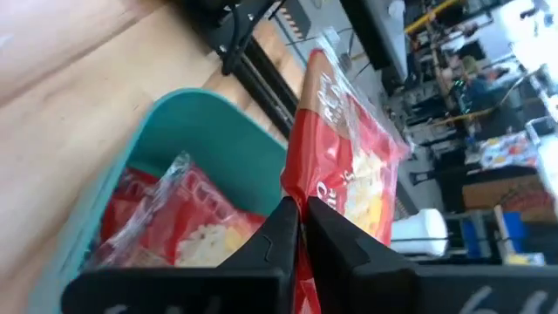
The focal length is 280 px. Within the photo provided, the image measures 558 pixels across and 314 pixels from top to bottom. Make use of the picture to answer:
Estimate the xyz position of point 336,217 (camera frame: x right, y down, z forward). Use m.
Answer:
(0.018, 0.018, 0.084)

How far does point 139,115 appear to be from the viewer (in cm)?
27.3

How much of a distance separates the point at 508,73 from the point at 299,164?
5.169 meters

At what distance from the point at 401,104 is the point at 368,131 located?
5029mm

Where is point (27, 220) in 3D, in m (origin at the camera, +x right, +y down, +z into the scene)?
(-0.169, 0.042, 0.188)

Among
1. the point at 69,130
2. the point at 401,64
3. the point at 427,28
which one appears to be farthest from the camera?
the point at 427,28

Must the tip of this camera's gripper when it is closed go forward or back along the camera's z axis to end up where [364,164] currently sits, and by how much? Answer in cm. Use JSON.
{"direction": "forward", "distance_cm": 3.0}

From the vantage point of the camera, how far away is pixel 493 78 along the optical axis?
4022 millimetres

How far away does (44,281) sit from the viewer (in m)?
0.176

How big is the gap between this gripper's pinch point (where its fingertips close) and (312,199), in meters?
0.008

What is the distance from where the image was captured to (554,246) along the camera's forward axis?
2423 millimetres

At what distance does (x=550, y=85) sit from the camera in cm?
377.2

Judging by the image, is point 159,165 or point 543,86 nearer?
point 159,165

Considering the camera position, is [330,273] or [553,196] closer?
[330,273]

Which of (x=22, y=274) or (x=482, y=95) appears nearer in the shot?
(x=22, y=274)

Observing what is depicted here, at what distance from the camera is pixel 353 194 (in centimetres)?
12.9

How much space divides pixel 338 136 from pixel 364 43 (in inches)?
24.63

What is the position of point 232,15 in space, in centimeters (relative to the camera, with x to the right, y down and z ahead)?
(-6.1, -19.4, 38.0)

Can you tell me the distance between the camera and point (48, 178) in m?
0.203

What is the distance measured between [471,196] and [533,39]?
7.863ft

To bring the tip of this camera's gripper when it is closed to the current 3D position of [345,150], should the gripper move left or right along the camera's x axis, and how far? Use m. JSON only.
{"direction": "right", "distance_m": 0.021}

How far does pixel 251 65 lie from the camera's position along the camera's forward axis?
0.415 metres

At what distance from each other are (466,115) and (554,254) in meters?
2.244

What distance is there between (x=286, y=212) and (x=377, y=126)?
8.9 cm

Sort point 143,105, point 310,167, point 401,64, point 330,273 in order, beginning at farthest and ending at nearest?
point 401,64, point 143,105, point 310,167, point 330,273

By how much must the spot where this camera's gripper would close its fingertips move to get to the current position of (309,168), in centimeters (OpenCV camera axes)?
(0.2, -1.4, 0.2)

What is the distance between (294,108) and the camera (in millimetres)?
475
